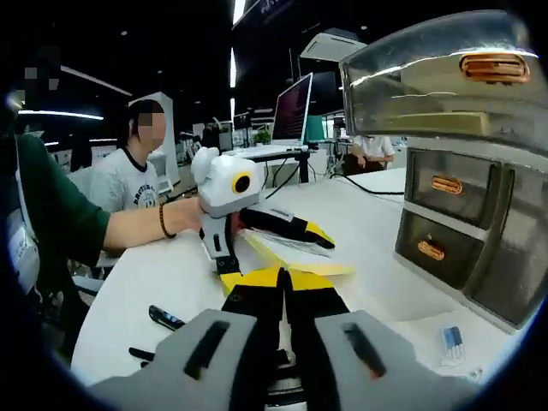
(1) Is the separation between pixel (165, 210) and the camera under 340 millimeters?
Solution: yes
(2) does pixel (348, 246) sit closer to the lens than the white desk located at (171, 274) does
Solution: no
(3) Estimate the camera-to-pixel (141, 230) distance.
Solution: about 250 millimeters
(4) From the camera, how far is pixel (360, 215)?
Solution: about 326 millimeters
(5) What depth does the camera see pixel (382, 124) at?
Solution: about 92 millimeters
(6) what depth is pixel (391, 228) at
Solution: about 261 millimeters
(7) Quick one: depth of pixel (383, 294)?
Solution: about 138 millimeters
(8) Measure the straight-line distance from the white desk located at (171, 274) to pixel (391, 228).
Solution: about 343 millimeters
